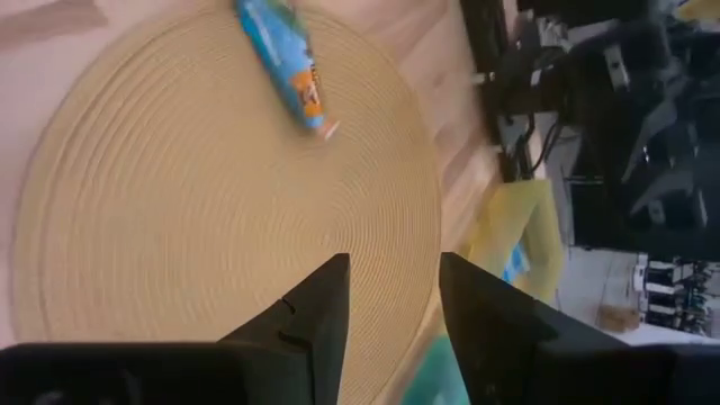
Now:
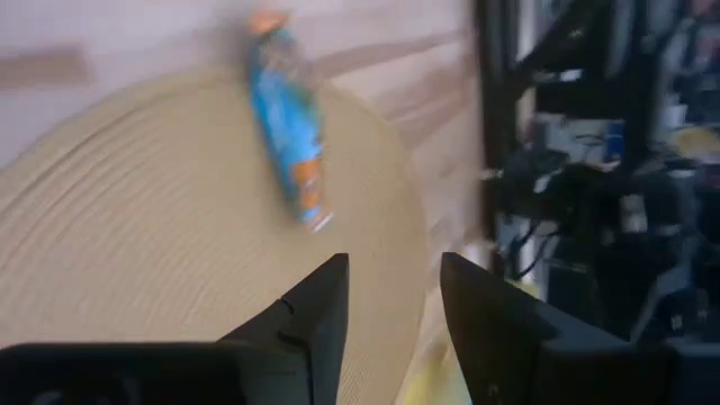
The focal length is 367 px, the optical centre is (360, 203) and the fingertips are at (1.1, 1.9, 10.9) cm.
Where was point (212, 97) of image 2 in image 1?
[209, 24]
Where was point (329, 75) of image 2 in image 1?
out of view
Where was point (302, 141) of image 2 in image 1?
[295, 54]
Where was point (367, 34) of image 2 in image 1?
out of view
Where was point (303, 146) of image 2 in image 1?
[297, 58]
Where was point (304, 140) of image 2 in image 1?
[296, 53]
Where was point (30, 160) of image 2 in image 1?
[73, 103]
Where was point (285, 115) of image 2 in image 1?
[275, 31]
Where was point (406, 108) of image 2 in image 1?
[386, 21]
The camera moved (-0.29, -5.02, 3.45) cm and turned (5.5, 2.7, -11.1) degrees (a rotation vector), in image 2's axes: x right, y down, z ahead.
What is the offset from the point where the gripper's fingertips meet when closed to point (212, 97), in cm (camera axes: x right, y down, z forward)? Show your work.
In image 1: (209, 24)
Lens distortion: small
Without the rotation = (209, 24) rotated by (-5.5, -2.7, 11.1) degrees = (229, 37)
Parallax in y = 37 - 97 = -60 px
Pixels from centre = 37 - 203 = -166 px
Depth = (focal length * move down - pixels from centre * move ahead) / parallax = (367 * (-5.02) - (-166) * 3.45) / (-60) = (-1842.34 - (-572.7)) / (-60) = -1269.64 / (-60) = 21.2 cm
Right of the camera ~ -8.7 cm
Down from the camera ~ -6.2 cm
Offset = (right, down, depth) - fingertips = (-8.7, -6.2, 21.2) - (1.1, 1.9, 10.9) = (-9.8, -8.1, 10.3) cm
If I closed now, would that point be between the fingertips? no
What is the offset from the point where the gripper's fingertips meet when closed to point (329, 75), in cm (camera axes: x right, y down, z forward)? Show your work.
In image 1: out of view, so can't triangulate
Depth by eye ~ 26.7 cm
Right of the camera = (x - centre x) * depth / focal length = (329 - 360) * 26.7 / 367 = -2.3 cm
Down from the camera = (y - centre y) * depth / focal length = (75 - 203) * 26.7 / 367 = -9.3 cm
Offset = (right, down, depth) - fingertips = (-2.3, -9.3, 26.7) - (1.1, 1.9, 10.9) = (-3.4, -11.2, 15.8) cm
If I closed now, would that point be between the fingertips? no
